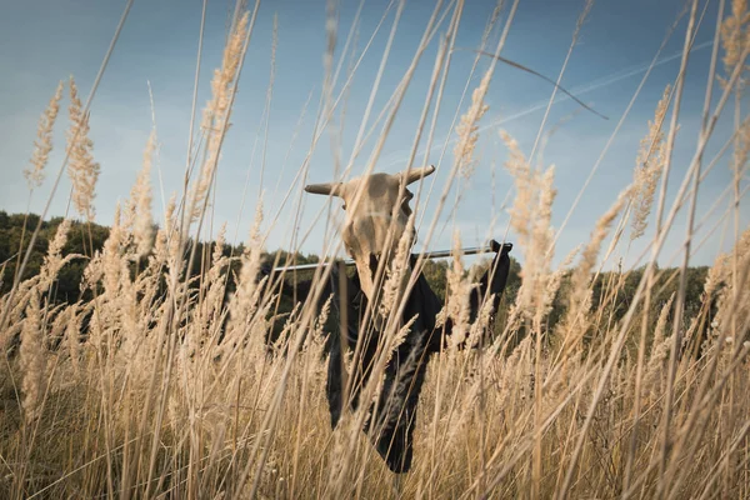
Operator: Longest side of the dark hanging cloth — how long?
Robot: 0.94 m
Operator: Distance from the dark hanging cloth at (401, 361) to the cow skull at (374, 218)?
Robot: 0.60 m
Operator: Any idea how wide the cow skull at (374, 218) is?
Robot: 0.50 m
